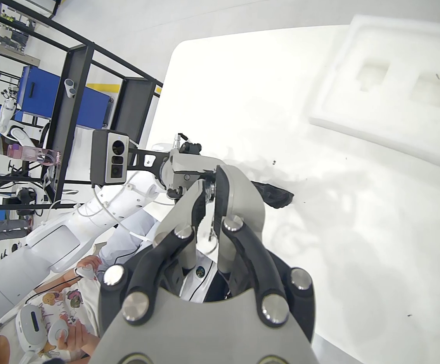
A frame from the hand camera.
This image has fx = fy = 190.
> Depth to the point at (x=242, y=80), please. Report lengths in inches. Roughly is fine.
19in
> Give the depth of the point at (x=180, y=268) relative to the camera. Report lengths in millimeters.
82mm
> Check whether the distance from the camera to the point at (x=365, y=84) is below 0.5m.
Yes
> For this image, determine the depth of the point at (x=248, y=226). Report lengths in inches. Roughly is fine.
3in
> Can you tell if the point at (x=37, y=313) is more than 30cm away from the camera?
Yes
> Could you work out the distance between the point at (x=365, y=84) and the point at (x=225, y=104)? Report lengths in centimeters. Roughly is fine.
32cm
